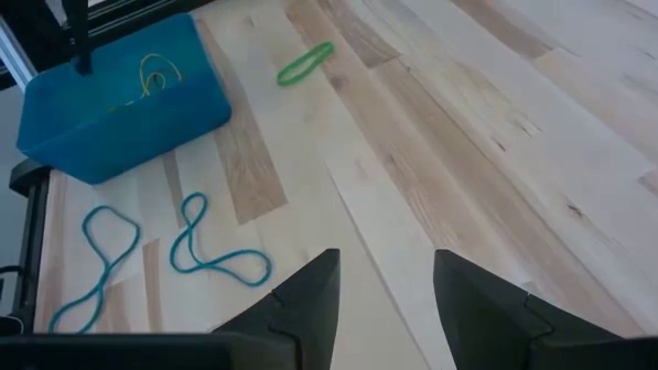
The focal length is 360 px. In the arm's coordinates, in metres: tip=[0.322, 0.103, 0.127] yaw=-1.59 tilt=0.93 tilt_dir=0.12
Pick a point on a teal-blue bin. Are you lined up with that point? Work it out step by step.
Teal-blue bin: at (89, 135)
Going straight down, the gripper lands at: (413, 347)
Gap right in the picture ~ -0.273 m
Gap up in the picture ~ 0.178 m
Picture right, in the arm's axes = (cos(yaw), sin(yaw)) = (cos(-1.59), sin(-1.59)) = (-0.019, -1.000)
Picture up, in the arm's axes = (-sin(yaw), cos(yaw)) = (1.000, -0.019)
Move = gap right * picture right + gap up * picture up = -0.273 * (-0.019, -1.000) + 0.178 * (1.000, -0.019) = (0.183, 0.270) m
Target = tip + move = (0.322, 0.103) + (0.183, 0.270) = (0.505, 0.373) m
Length of the move = sqrt(0.183**2 + 0.270**2) = 0.326 m
Lined up (within 0.02 m)? 0.326 >= 0.02, so no
